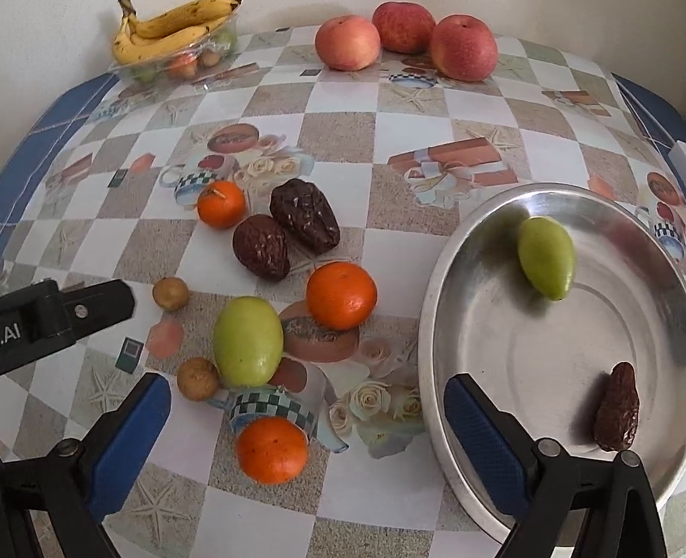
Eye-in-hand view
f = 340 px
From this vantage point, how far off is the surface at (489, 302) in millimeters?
200
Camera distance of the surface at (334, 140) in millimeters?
271
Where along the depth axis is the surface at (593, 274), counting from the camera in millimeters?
200
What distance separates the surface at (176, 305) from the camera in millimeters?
205
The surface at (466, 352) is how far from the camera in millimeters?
187
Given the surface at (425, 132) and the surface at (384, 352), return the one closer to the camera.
surface at (384, 352)
